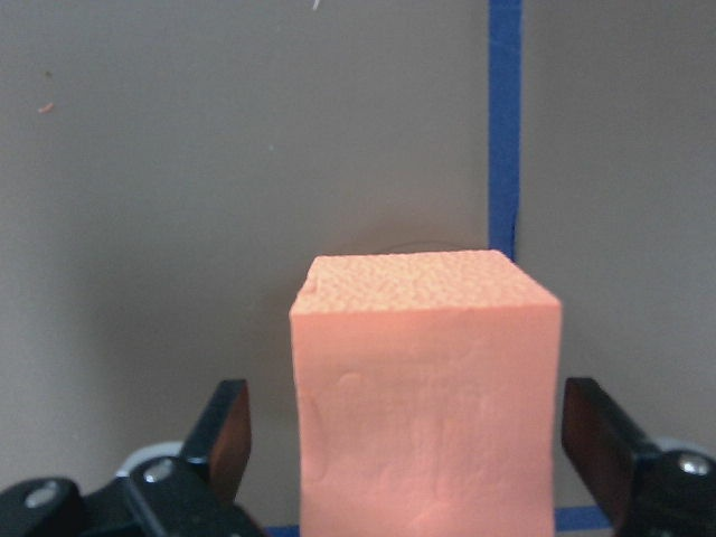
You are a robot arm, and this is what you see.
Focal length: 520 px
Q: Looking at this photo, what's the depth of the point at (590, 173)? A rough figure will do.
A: Roughly 17 cm.
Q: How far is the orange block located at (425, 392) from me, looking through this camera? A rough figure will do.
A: I'd estimate 12 cm.
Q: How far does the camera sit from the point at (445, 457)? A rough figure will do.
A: About 12 cm.
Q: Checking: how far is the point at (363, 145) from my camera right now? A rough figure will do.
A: Estimated at 17 cm.
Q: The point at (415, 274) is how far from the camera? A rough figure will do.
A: Around 15 cm.
